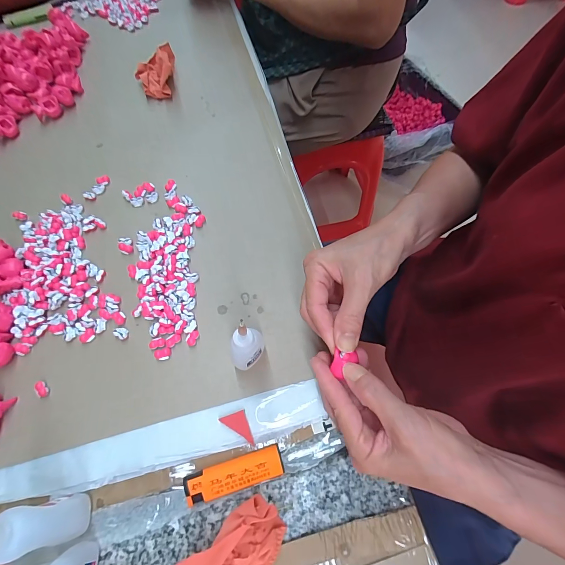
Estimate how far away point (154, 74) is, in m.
0.41
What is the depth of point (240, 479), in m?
0.25
